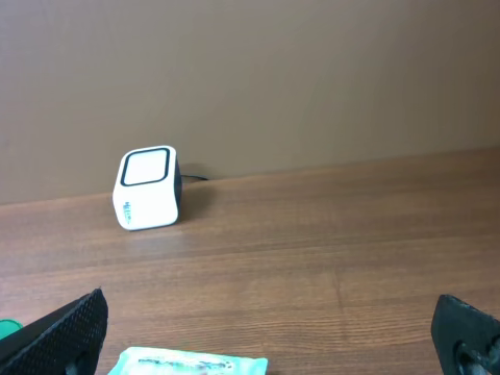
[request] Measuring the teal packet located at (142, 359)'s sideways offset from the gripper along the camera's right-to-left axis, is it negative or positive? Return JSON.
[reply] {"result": "positive"}
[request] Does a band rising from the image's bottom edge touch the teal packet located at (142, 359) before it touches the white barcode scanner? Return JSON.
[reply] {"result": "yes"}
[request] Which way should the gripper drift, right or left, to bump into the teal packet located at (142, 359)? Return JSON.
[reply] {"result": "left"}
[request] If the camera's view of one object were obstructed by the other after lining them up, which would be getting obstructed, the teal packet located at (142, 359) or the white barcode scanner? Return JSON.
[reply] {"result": "the white barcode scanner"}
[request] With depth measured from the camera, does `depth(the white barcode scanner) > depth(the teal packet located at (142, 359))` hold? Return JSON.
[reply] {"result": "yes"}
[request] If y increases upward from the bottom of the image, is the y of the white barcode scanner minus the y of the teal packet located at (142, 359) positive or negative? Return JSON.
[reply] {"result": "positive"}
